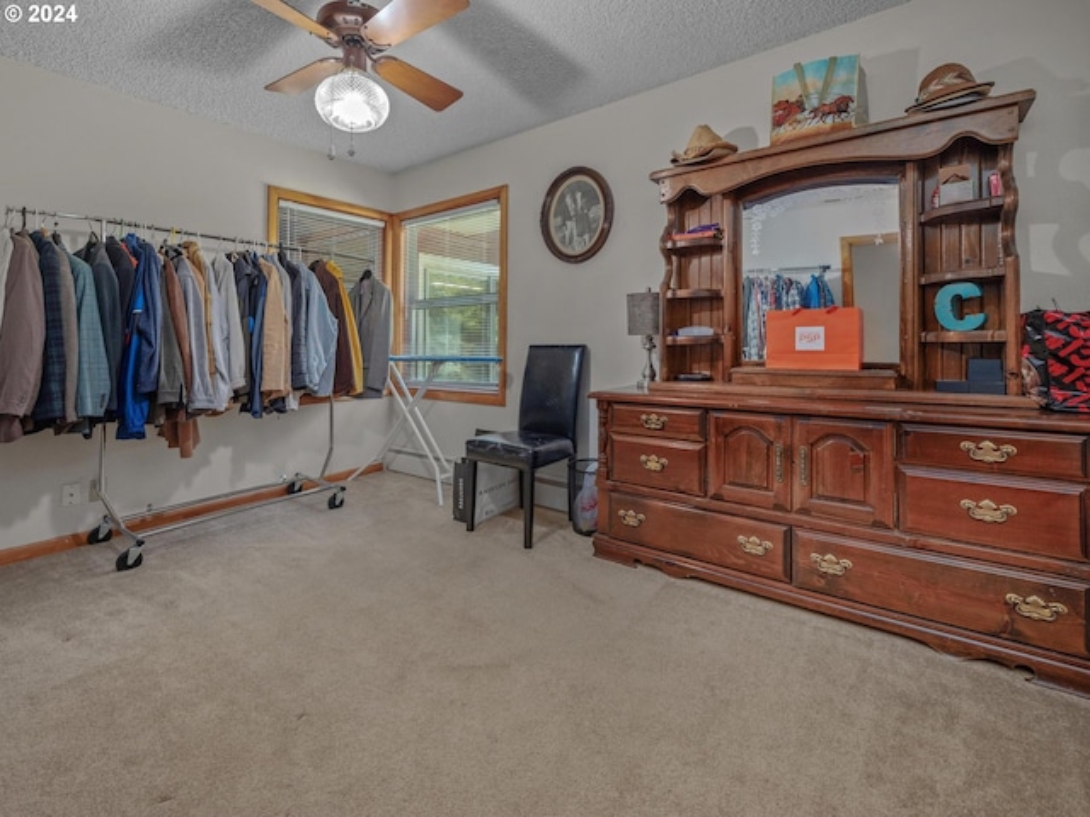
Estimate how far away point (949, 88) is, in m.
2.07
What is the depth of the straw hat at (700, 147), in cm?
267.8
